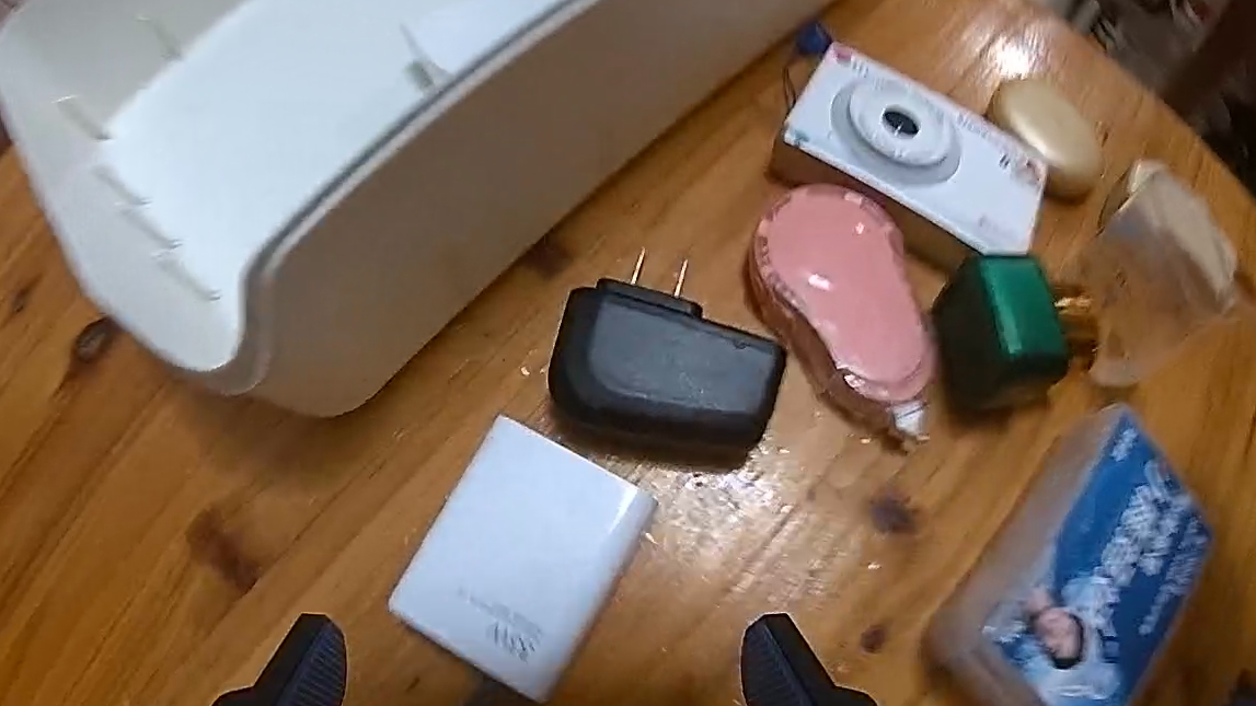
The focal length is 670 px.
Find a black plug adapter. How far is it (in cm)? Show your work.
Pixel: (663, 371)
Edges: (549, 352), (777, 400)
Size in the image = √((777 − 549)² + (400 − 352)²) = 233 px
Physical size ≈ 5.7 cm
Depth = focal length × physical size / size in the image = 670 × 5.7 / 233 = 16.4 cm
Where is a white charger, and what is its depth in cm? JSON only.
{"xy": [526, 557], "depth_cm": 15.0}
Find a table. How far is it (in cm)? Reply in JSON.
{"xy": [99, 486], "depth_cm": 20.2}
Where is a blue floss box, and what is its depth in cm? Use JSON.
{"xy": [1084, 585], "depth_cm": 12.2}
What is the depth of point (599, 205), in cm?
19.9
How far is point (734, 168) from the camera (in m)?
0.20
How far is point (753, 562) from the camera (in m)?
0.17
